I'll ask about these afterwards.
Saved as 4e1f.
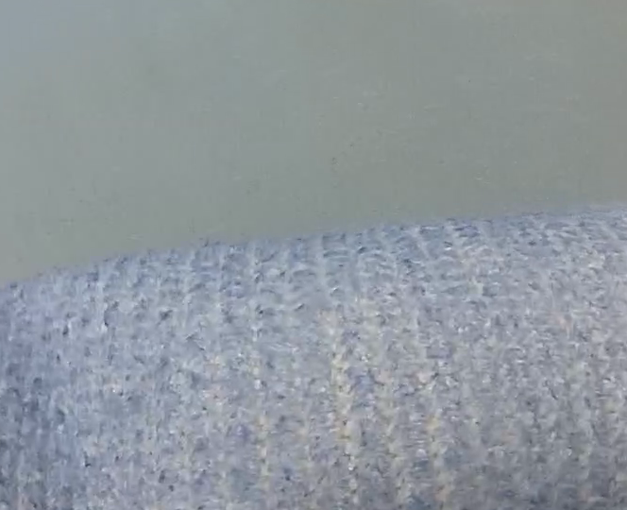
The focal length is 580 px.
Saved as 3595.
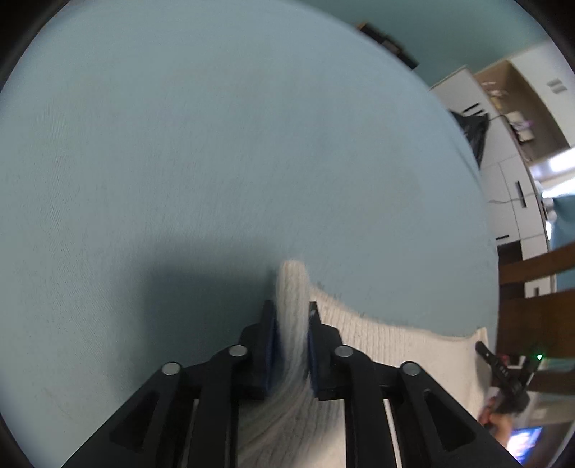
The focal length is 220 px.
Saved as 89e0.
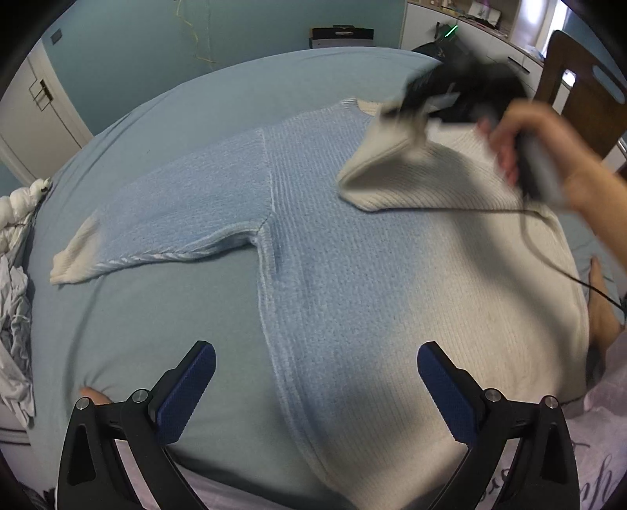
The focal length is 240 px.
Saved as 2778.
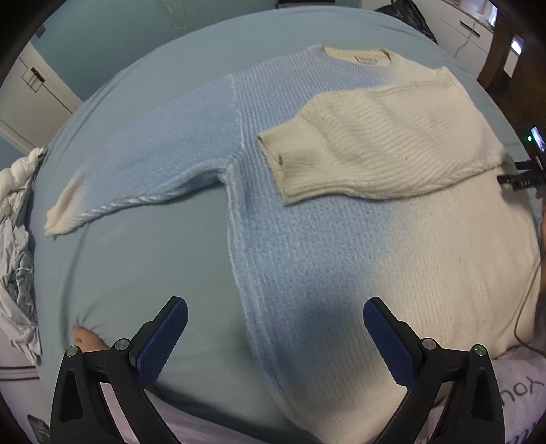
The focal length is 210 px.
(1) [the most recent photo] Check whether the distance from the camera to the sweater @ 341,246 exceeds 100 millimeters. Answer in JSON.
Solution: {"result": true}
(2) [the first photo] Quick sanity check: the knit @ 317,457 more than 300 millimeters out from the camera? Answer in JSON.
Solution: {"result": false}
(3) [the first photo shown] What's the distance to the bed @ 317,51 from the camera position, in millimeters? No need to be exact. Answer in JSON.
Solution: {"result_mm": 289}
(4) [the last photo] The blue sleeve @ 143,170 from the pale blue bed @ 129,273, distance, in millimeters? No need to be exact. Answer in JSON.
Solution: {"result_mm": 176}
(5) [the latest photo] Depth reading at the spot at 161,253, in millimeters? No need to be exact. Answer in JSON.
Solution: {"result_mm": 270}
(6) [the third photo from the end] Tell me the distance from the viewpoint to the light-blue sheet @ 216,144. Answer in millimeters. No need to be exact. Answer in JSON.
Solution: {"result_mm": 156}
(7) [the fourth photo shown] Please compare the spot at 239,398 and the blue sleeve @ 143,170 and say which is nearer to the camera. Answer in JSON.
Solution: {"result": "spot at 239,398"}
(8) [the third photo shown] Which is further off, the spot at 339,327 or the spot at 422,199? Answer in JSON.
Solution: {"result": "spot at 422,199"}
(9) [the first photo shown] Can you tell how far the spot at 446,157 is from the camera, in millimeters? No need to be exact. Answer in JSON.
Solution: {"result_mm": 231}
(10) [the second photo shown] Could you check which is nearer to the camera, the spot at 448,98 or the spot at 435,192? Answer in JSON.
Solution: {"result": "spot at 435,192"}
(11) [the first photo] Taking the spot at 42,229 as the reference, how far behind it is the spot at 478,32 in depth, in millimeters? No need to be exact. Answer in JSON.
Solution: {"result_mm": 53}
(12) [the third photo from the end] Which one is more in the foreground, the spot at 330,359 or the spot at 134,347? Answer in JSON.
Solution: {"result": "spot at 330,359"}
